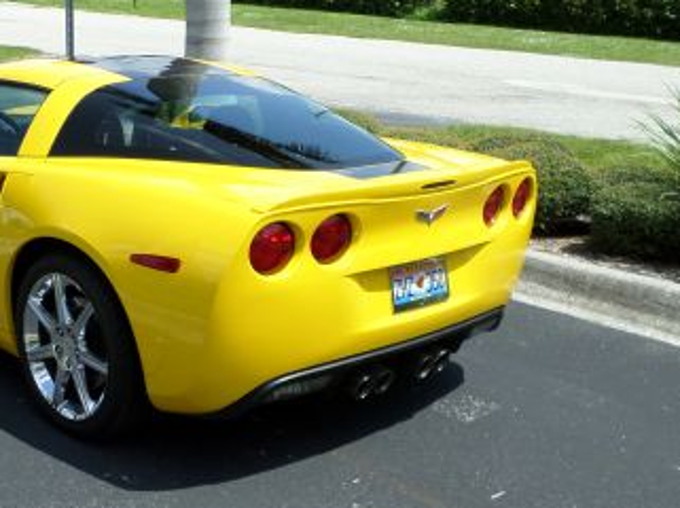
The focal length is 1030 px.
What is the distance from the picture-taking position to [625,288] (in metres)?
5.69

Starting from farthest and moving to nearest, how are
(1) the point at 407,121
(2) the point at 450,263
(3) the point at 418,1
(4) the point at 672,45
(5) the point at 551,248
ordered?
(3) the point at 418,1, (4) the point at 672,45, (1) the point at 407,121, (5) the point at 551,248, (2) the point at 450,263

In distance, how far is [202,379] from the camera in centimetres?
335

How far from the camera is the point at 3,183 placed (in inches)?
157

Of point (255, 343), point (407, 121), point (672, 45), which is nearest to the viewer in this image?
point (255, 343)

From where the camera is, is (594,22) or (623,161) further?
(594,22)

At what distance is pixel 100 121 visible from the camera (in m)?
3.96

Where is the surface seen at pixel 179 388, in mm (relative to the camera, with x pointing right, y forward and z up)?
(-543, 3423, -454)

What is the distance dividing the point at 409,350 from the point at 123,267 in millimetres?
1073

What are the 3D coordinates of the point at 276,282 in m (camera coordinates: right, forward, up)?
(-0.21, 3.30, -0.09)

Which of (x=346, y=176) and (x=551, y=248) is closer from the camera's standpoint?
(x=346, y=176)

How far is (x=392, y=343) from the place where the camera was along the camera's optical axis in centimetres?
368

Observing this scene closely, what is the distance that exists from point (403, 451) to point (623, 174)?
3.25 m

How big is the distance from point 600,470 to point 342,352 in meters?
1.14

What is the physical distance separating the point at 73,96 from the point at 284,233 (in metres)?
1.33

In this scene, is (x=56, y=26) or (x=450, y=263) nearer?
(x=450, y=263)

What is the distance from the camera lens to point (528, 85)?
54.2ft

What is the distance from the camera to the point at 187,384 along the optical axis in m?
3.39

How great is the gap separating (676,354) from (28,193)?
3193mm

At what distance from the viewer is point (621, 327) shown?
18.2 feet

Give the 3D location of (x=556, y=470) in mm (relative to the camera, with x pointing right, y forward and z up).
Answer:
(788, 3889, -800)

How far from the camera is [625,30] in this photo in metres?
28.2

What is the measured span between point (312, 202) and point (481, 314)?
1062 mm
